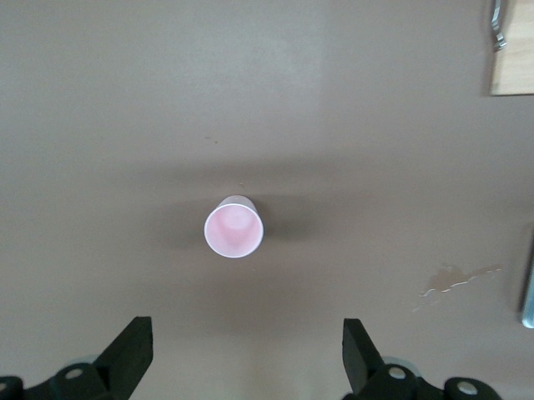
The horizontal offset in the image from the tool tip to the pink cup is 48 mm to the left.
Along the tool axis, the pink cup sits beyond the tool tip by 340 mm.
